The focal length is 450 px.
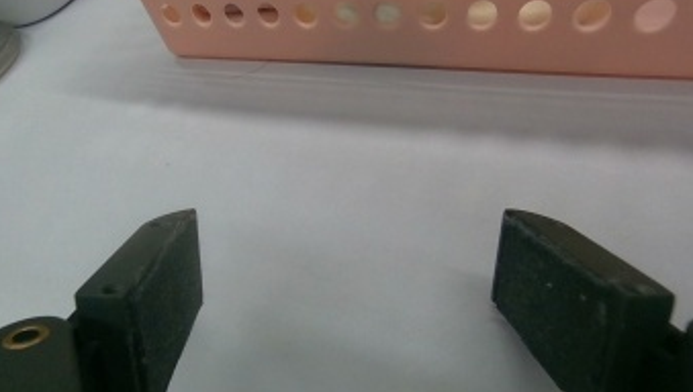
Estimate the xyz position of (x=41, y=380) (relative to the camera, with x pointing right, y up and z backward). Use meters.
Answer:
(-0.038, -0.023, -0.051)

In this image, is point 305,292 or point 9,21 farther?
point 9,21

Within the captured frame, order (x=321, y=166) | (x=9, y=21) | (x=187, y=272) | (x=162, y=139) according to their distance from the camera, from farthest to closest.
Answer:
(x=9, y=21)
(x=162, y=139)
(x=321, y=166)
(x=187, y=272)

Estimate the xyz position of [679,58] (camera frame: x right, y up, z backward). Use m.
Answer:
(0.096, 0.040, -0.137)

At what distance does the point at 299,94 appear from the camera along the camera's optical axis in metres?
0.170

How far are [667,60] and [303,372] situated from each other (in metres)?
0.137

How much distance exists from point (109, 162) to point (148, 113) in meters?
0.028

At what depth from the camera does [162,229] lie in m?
0.083

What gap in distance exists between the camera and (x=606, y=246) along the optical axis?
0.373 ft

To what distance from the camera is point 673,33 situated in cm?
13.2

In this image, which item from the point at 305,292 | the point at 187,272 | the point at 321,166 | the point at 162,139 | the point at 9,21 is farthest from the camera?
the point at 9,21

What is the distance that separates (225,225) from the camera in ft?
0.444

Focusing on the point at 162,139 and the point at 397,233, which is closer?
the point at 397,233

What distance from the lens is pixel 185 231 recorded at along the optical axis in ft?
0.282

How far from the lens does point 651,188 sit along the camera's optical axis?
122 mm

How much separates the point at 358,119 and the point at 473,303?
0.075 meters

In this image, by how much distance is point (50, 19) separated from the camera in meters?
0.252

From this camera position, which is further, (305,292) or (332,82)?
(332,82)

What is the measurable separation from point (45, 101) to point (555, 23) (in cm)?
21.0

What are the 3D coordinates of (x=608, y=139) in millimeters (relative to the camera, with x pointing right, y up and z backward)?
(75, 16, -135)

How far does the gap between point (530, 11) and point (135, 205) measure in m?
0.139

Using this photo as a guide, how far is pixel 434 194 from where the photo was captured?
131 millimetres

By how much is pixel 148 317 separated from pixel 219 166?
0.091 meters
